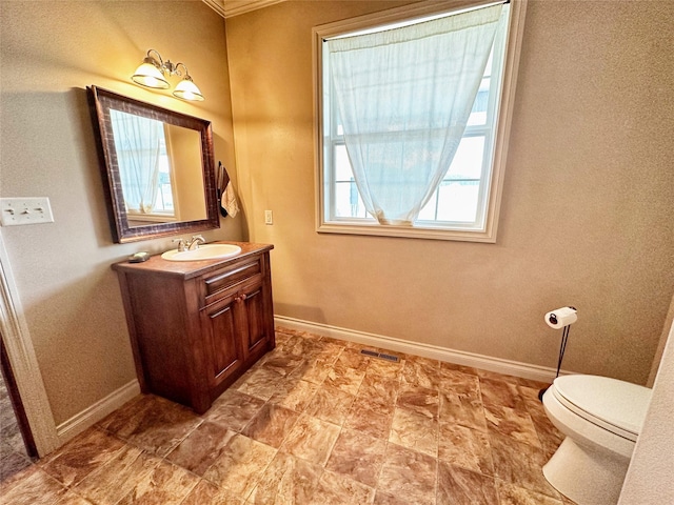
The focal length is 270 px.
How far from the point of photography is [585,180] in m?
1.48

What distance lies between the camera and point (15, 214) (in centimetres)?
112

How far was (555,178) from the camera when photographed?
152 centimetres

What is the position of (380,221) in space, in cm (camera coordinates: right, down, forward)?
(31, -22, 191)

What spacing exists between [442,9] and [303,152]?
1180 mm

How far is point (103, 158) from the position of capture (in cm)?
137

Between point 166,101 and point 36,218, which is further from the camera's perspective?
point 166,101

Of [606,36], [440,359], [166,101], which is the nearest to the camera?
[606,36]

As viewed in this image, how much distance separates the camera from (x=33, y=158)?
1.16 m

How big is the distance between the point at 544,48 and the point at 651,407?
1.70m

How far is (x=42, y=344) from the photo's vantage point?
124 cm

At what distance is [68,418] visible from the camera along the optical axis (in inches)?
53.4

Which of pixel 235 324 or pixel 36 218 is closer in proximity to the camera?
pixel 36 218

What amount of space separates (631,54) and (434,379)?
2.07 metres

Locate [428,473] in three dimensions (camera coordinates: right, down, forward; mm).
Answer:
(412, 1002, 1202)

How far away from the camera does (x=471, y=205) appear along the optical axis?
1.79m

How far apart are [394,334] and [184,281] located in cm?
154

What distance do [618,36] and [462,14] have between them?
0.76 metres

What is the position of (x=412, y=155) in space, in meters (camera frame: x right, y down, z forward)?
(0.49, -0.63, 1.73)

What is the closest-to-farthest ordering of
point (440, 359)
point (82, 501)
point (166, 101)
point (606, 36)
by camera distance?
1. point (82, 501)
2. point (606, 36)
3. point (166, 101)
4. point (440, 359)

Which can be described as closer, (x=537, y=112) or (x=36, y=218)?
(x=36, y=218)

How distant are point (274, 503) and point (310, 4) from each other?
9.18ft

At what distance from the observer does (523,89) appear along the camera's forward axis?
149 cm
